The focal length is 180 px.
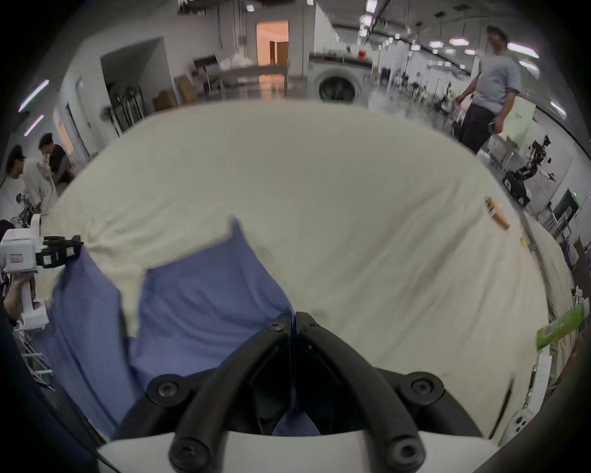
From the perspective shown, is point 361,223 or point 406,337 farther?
point 361,223

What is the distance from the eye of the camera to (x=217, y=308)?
0.630 ft

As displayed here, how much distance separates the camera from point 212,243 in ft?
0.76

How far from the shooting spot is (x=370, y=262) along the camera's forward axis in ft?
0.64

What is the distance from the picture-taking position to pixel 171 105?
3267 mm

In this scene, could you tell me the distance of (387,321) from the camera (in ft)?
0.51

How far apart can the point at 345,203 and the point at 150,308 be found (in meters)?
0.32

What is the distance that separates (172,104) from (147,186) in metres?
5.60

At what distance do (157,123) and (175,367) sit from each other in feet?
3.66

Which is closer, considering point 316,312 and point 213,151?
point 316,312

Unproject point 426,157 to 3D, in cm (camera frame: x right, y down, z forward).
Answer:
(35.4, -21.6, 36.7)

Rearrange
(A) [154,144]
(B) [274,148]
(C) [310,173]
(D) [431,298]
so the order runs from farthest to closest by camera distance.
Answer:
1. (A) [154,144]
2. (B) [274,148]
3. (C) [310,173]
4. (D) [431,298]

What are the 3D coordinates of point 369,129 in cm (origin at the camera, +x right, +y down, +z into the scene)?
(21.6, -31.5, 43.8)

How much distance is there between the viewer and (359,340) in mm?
146

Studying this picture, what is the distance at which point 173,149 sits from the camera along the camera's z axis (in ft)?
1.27

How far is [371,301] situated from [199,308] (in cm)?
20.2

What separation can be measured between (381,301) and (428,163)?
15.59 inches

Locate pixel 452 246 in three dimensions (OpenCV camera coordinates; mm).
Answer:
(239, 15, 203)

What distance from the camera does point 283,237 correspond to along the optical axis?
0.21m

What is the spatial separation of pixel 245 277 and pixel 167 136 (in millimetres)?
623

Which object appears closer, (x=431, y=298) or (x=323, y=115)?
(x=431, y=298)

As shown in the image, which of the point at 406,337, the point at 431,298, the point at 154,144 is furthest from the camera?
the point at 154,144

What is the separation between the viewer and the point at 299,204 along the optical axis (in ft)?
0.81
